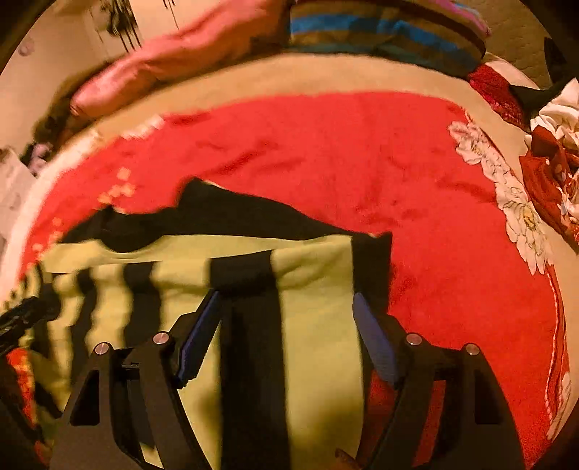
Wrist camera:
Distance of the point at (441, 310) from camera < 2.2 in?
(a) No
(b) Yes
a
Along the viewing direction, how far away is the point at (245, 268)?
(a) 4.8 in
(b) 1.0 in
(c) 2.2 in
a
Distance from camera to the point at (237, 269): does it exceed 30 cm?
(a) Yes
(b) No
b
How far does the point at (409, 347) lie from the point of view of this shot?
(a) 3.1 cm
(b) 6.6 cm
b
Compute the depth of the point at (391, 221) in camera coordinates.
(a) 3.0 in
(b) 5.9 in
b
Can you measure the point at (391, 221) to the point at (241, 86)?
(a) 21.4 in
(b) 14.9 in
b
